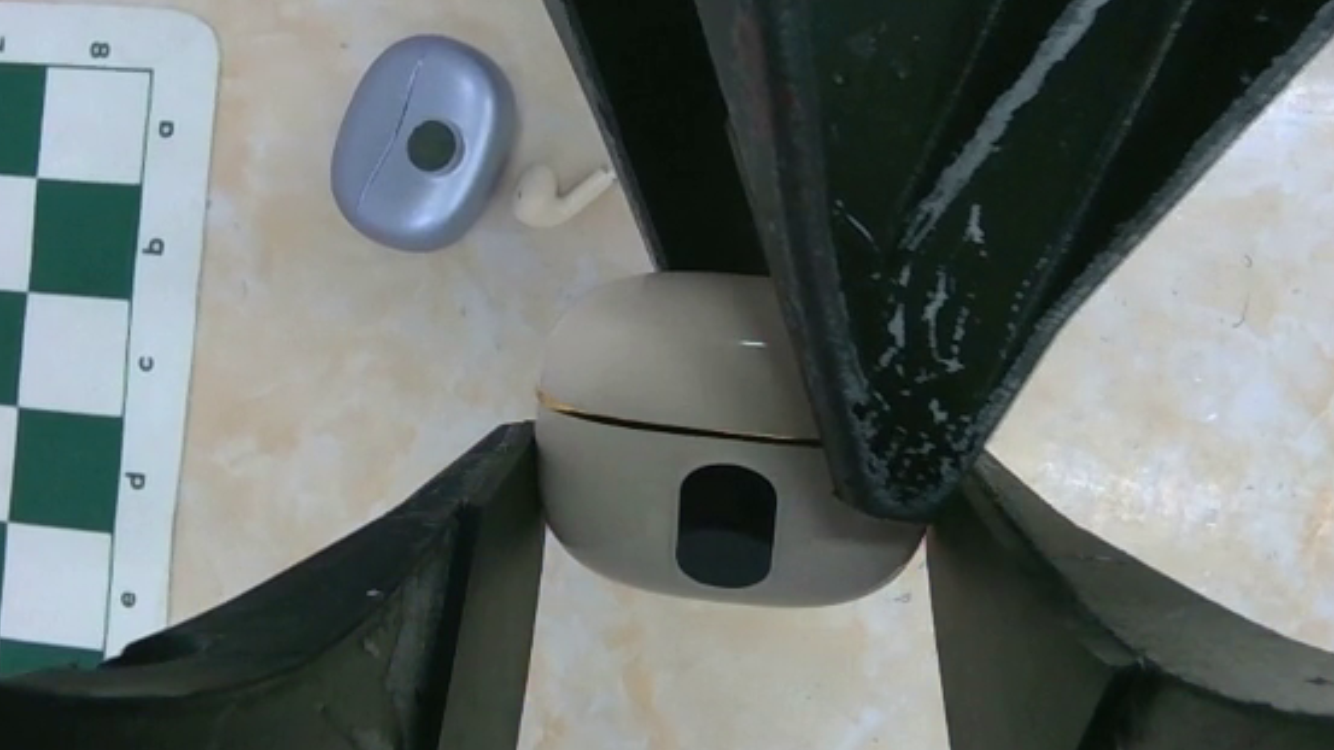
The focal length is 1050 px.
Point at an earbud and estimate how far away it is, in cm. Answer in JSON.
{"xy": [546, 206], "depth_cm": 31.2}
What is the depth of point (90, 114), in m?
0.333
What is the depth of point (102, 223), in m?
0.331
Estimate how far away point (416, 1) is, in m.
0.324
